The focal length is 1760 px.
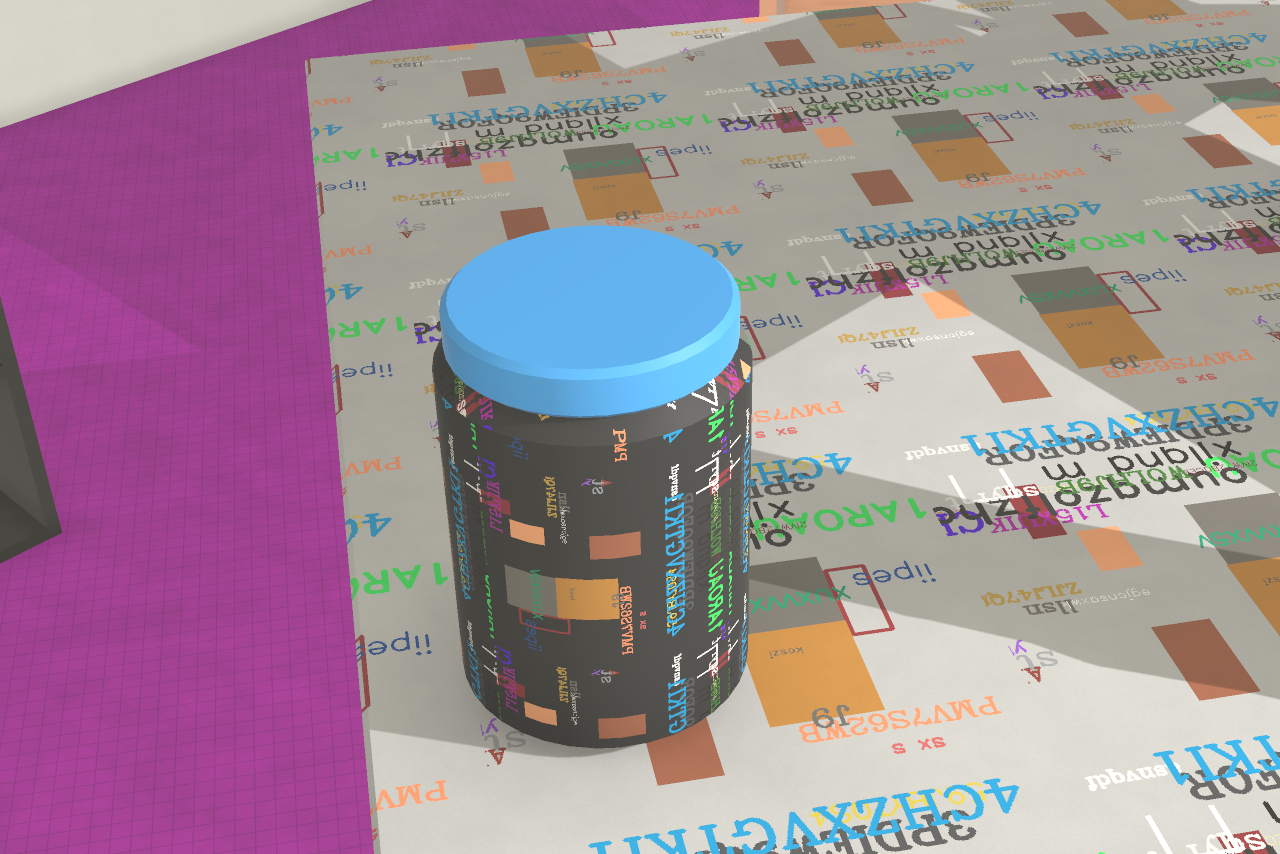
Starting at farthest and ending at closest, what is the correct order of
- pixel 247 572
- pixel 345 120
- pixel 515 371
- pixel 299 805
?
pixel 247 572 → pixel 299 805 → pixel 345 120 → pixel 515 371

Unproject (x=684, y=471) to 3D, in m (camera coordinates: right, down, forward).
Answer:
(0.012, 0.012, 0.466)

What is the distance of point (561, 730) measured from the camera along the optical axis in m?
0.511

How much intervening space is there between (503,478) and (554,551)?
25mm

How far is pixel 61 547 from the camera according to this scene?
82.45 inches

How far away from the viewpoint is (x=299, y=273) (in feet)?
8.646

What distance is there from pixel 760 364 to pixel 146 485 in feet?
5.391

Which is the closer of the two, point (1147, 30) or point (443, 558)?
point (443, 558)

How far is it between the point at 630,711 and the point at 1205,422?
10.75 inches

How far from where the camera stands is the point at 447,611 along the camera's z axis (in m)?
0.574

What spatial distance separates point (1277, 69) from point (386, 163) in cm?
46.6

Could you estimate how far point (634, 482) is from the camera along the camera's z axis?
461 mm

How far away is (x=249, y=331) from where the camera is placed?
2.499 meters

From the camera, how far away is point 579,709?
0.505m

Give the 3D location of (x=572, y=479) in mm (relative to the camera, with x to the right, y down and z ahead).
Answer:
(-18, 14, 458)

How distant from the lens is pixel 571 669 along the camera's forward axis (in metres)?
0.496

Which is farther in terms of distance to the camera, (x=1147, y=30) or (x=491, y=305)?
(x=1147, y=30)
